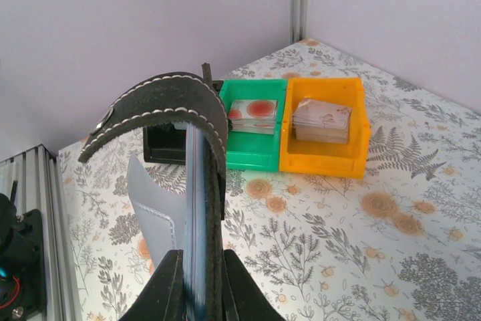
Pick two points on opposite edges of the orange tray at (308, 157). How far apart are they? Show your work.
Physical size ≈ 12.2 cm
Edges: (282, 121), (369, 129)
Apparent size = √((369 − 282)² + (129 − 121)²) = 87 px
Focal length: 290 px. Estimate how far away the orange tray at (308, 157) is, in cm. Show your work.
Distance = focal length × physical size ÷ apparent size = 290 × 12.2 ÷ 87 = 40.7 cm
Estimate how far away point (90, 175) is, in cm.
58.0
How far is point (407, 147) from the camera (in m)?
0.462
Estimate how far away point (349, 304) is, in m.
0.333
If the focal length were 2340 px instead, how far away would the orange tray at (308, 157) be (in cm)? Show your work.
Distance = focal length × physical size ÷ apparent size = 2340 × 12.2 ÷ 87 = 328.1 cm
